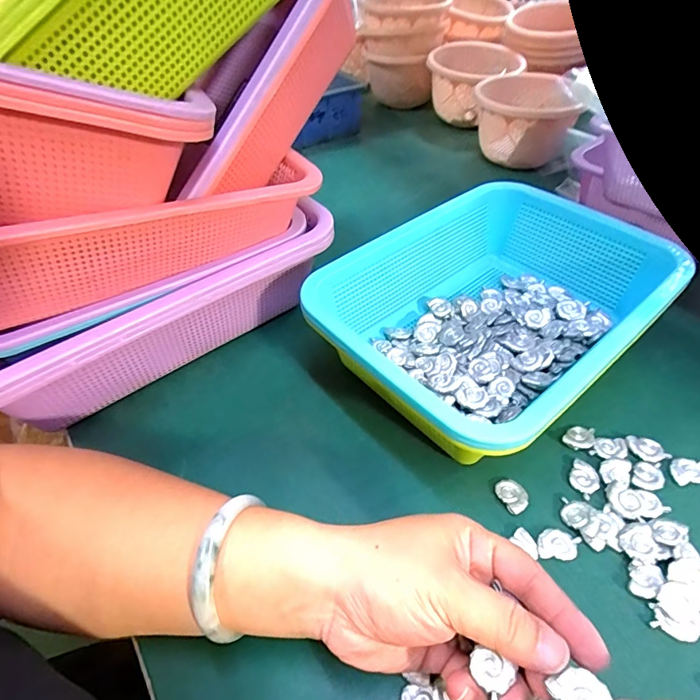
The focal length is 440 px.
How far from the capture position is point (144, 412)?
1.168ft

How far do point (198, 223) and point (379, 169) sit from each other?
424 millimetres

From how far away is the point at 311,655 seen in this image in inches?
9.47

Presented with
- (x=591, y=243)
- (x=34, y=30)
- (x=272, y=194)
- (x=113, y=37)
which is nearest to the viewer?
(x=113, y=37)

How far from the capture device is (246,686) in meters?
0.232

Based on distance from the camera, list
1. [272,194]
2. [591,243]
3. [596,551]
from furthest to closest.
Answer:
[591,243] → [272,194] → [596,551]

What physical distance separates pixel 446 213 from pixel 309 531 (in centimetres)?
30.9

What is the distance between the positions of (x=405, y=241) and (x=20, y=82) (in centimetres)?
27.3

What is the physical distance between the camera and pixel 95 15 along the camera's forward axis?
0.542 ft

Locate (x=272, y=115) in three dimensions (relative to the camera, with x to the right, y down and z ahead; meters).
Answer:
(-0.057, -0.172, 0.326)

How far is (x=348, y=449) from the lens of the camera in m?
0.329

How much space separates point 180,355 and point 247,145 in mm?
173

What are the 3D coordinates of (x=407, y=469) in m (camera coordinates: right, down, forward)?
(0.041, 0.085, 0.317)

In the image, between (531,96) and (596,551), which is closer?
(596,551)

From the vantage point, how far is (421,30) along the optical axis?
0.735 metres

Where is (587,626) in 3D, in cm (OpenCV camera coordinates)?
(10.0, 11.7, 18.8)

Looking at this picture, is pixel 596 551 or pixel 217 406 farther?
pixel 217 406

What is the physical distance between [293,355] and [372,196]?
31.1cm

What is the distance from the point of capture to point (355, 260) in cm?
35.7

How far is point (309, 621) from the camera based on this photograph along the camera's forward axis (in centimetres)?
20.3

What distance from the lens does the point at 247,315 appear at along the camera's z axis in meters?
0.393

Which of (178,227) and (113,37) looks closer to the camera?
(113,37)

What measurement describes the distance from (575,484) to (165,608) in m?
0.262
